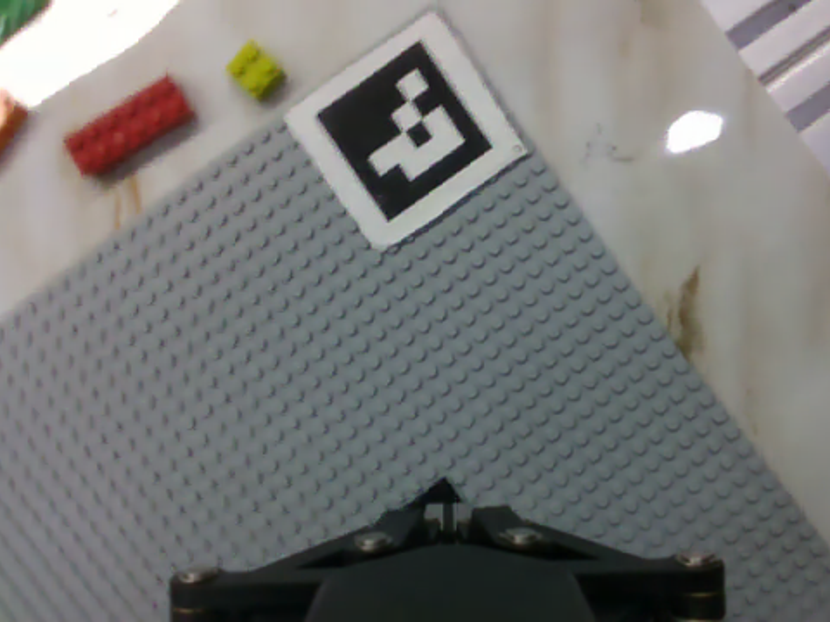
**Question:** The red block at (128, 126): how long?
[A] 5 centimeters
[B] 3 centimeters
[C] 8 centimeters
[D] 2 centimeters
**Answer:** [A]

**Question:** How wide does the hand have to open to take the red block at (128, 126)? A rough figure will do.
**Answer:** 2 centimeters

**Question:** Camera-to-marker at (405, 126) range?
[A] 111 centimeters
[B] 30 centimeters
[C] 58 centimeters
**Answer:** [B]

